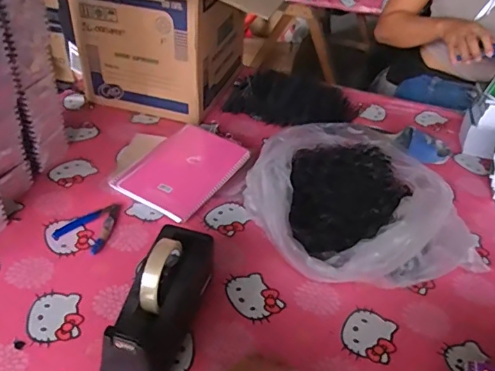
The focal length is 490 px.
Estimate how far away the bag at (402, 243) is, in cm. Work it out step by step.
Opposite edges: (244, 205), (454, 205)
Real size ≈ 36.3 cm
Size in pixels = 454 − 244 = 210 px
Distance from the camera = focal length × real size ÷ size in pixels = 490 × 36.3 ÷ 210 = 84.7 cm
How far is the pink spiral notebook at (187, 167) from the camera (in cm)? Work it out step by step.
Opposite edges: (109, 184), (249, 153)
Real size ≈ 27.4 cm
Size in pixels = √((249 − 109)² + (184 − 153)²) = 143 px
Distance from the camera = focal length × real size ÷ size in pixels = 490 × 27.4 ÷ 143 = 93.9 cm
